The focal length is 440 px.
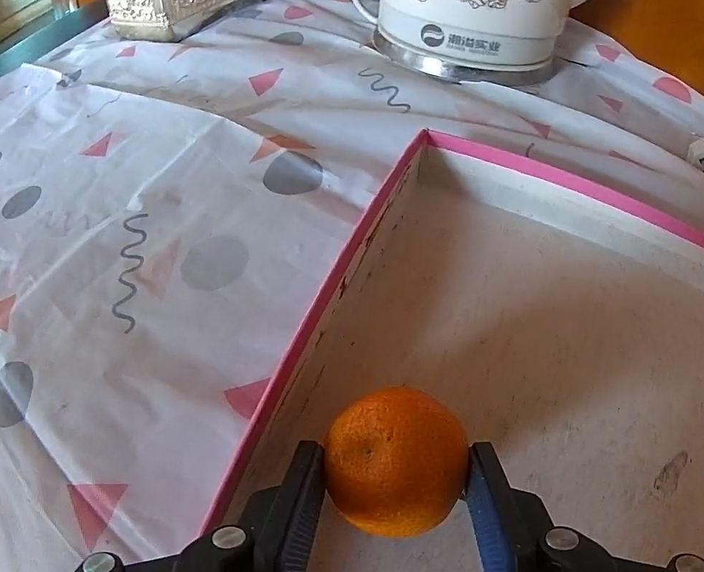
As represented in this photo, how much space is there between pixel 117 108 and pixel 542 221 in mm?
293

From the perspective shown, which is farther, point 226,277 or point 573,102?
point 573,102

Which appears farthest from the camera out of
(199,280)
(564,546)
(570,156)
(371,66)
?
(371,66)

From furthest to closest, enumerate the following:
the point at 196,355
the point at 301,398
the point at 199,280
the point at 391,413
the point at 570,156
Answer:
1. the point at 570,156
2. the point at 199,280
3. the point at 196,355
4. the point at 301,398
5. the point at 391,413

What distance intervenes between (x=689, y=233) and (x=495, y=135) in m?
0.113

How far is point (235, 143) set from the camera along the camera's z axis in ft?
0.760

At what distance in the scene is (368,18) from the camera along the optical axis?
347 millimetres

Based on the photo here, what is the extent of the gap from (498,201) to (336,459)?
147mm

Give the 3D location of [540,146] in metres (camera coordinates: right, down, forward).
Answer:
(0.097, -0.077, 0.212)

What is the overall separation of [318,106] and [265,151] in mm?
53

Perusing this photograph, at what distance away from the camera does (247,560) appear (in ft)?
0.224

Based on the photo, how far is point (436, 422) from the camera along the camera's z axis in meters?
0.107

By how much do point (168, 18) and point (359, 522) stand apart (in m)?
0.430

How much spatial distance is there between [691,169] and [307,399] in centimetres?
25.2

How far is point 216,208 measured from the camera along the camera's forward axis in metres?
0.207

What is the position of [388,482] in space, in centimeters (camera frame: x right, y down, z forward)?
(0.8, 4.7, 9.9)

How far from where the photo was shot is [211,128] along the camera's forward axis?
9.40 inches

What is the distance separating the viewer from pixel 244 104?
26.5 cm

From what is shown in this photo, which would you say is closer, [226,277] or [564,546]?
[564,546]

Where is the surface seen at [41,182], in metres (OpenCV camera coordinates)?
(-0.204, -0.073, 0.234)

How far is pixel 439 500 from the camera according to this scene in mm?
100

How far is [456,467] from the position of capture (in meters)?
0.103

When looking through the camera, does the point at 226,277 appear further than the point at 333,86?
No
